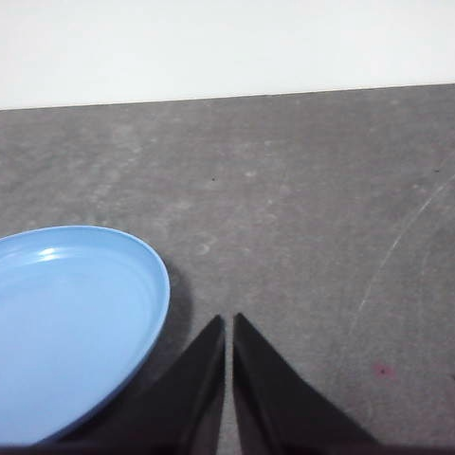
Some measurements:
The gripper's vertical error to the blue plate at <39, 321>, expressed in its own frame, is 9.8 cm down.
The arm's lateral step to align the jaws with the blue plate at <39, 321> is 13.1 cm left.
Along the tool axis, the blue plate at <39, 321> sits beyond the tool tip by 15.0 cm.
